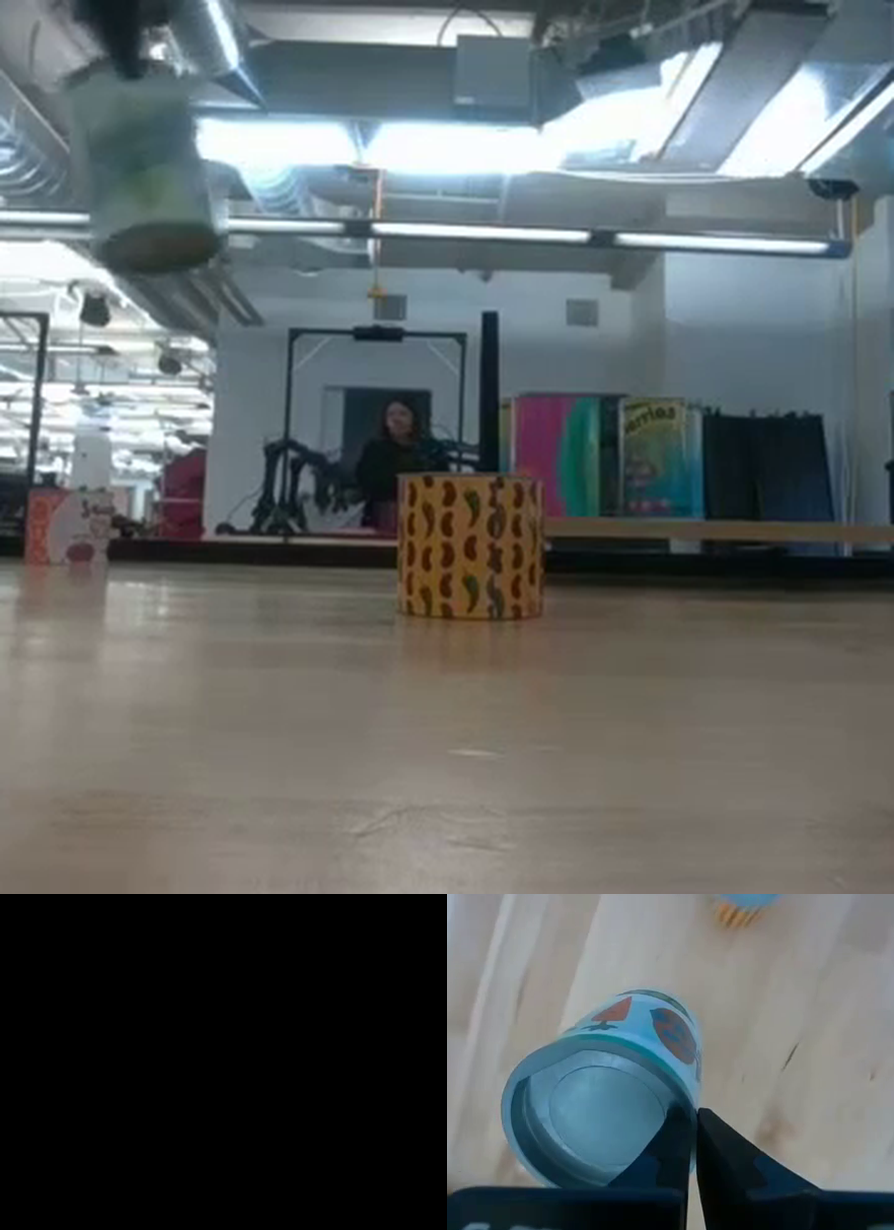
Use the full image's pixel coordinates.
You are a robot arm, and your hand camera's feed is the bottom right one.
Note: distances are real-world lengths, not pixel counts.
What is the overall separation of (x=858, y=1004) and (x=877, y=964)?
4.2 centimetres

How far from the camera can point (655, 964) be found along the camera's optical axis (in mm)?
334

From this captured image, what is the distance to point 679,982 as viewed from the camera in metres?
0.337

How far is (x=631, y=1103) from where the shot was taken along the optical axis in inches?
4.46

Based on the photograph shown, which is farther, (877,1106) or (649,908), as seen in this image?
(877,1106)

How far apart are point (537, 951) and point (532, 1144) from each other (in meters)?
0.274

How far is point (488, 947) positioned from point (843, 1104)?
1.340 ft

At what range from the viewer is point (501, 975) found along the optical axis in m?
0.335

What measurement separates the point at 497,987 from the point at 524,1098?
276 millimetres

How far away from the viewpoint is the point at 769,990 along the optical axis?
33.8 cm

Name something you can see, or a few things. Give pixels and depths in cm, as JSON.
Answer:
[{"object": "can", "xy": [606, 1097], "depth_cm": 11.4}]

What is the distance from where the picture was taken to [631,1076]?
11.0 cm

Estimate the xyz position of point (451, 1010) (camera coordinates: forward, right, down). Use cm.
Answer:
(34.0, -23.4, -5.5)

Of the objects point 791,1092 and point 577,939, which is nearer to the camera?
point 577,939

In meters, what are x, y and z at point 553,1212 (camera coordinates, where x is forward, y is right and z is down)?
(0.034, -0.013, 0.016)

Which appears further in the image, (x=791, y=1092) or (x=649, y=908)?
(x=791, y=1092)

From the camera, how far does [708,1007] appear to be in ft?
1.116

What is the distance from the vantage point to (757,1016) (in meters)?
0.341
